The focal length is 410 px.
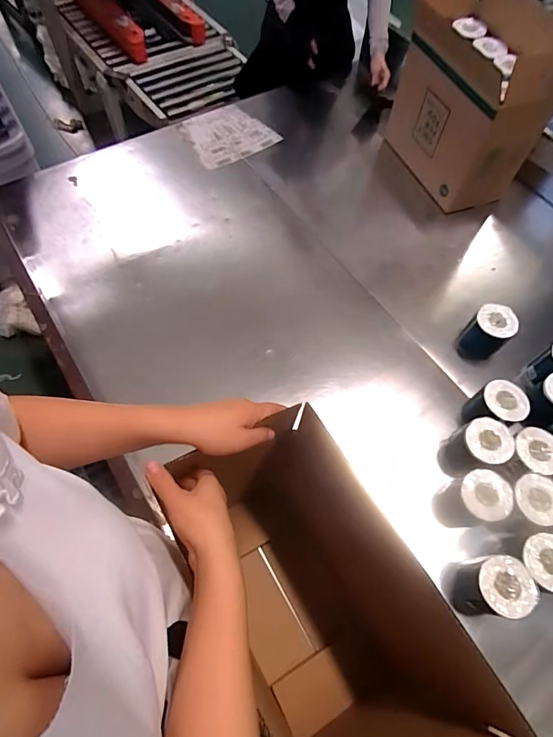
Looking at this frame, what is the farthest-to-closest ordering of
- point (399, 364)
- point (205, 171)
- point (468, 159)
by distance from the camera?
1. point (205, 171)
2. point (468, 159)
3. point (399, 364)

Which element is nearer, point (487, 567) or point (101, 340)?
point (487, 567)

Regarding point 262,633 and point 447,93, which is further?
point 447,93

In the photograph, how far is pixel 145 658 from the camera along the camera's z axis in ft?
0.912

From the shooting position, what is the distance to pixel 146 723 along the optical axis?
0.254m

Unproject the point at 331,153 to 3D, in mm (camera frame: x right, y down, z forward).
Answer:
(193, -753, 1433)

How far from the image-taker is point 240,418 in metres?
0.461

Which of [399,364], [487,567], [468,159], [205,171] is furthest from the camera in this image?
[205,171]

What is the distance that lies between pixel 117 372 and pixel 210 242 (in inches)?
17.95

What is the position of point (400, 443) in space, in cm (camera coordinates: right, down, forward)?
(29.2, 17.6, 96.0)

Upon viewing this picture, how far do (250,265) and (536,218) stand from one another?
906 mm

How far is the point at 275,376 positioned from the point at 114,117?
1731 mm

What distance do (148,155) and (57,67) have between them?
1.515m

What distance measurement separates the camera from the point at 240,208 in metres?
1.229

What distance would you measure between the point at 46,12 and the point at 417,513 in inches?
101.92

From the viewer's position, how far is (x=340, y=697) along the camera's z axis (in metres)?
0.664

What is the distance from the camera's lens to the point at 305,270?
44.48 inches

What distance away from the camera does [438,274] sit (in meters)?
1.129

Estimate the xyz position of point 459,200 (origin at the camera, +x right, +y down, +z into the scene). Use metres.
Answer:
(0.533, -0.492, 1.194)

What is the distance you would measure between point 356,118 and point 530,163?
58.6 centimetres

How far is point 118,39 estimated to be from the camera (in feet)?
5.946

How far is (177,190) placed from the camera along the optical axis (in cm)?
122.5

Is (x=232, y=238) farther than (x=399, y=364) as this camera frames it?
Yes
